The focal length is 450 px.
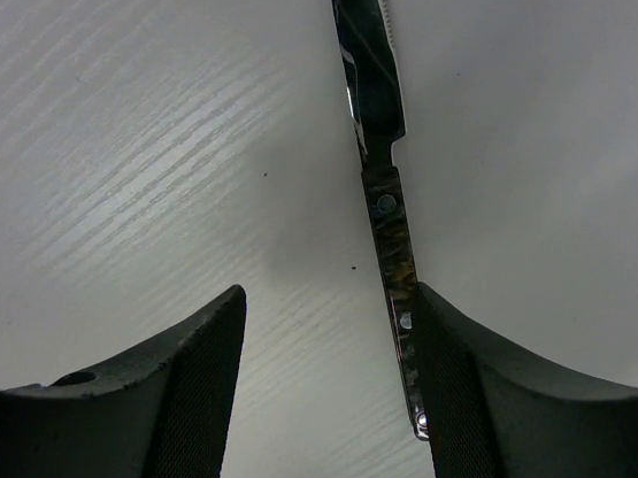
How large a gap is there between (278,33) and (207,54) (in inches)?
0.97

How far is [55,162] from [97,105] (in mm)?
26

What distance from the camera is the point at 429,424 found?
4.75 inches

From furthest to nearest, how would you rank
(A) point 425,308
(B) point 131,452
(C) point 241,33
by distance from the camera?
1. (C) point 241,33
2. (A) point 425,308
3. (B) point 131,452

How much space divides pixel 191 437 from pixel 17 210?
121mm

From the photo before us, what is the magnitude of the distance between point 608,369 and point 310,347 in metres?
0.127

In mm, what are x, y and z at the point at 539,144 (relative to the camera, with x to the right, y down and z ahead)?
(79, -34, 159)

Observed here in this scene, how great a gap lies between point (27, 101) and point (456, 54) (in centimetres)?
14.6

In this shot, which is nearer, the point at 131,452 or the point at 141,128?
the point at 131,452

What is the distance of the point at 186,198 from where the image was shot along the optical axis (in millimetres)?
163

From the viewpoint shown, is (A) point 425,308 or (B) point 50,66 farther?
(B) point 50,66

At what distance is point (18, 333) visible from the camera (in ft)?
0.586

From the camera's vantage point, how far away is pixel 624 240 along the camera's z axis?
0.170 meters

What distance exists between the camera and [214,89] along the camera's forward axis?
0.152 meters

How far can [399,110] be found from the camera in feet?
0.498

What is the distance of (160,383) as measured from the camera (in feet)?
0.249

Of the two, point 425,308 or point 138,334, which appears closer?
point 425,308

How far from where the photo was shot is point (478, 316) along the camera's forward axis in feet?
0.588

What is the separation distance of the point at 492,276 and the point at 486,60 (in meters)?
0.080

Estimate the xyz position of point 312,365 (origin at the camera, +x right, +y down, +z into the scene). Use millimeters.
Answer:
(-3, 52, 185)

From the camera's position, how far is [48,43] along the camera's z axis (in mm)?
147

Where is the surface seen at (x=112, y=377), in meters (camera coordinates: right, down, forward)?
(-0.035, 0.024, 0.077)

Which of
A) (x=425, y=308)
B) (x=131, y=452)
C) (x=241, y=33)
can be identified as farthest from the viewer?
(x=241, y=33)
